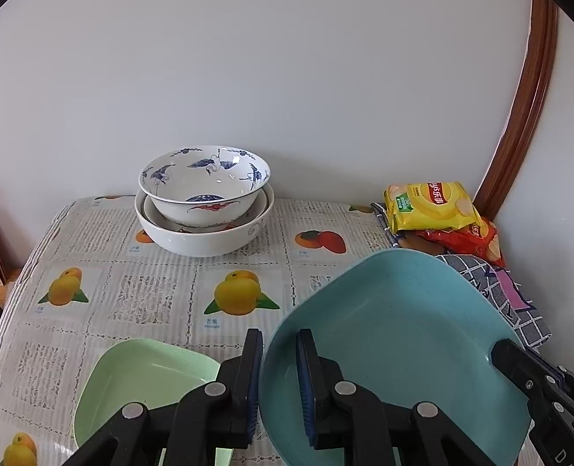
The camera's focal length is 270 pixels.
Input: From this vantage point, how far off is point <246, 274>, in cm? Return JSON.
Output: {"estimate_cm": 33.6}
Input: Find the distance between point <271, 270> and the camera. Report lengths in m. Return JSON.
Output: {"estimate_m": 0.354}
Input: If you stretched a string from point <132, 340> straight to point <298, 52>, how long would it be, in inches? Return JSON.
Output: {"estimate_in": 18.1}
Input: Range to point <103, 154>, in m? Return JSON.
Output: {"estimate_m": 0.396}
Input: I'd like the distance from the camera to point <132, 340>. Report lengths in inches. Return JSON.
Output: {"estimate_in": 8.3}
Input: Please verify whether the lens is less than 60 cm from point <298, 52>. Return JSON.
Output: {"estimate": true}
